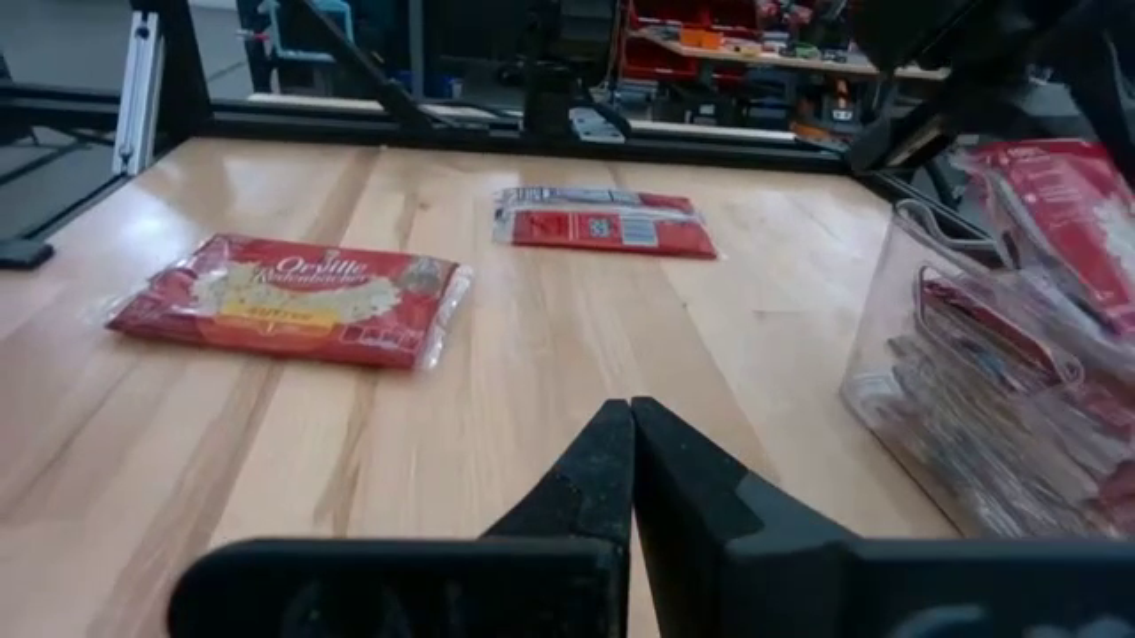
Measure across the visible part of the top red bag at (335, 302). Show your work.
True span ≈ 16.6 cm
Endpoints: (149, 282), (447, 315)
Apparent span = √((447 − 149)² + (315 − 282)²) = 300 px
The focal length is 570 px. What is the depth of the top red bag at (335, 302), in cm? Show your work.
Depth = focal length × true span ÷ apparent span = 570 × 16.6 ÷ 300 = 31.5 cm
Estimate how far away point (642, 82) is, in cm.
348.3
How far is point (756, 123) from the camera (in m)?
2.776
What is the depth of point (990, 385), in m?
0.222
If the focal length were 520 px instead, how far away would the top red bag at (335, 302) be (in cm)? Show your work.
Depth = focal length × true span ÷ apparent span = 520 × 16.6 ÷ 300 = 28.8 cm
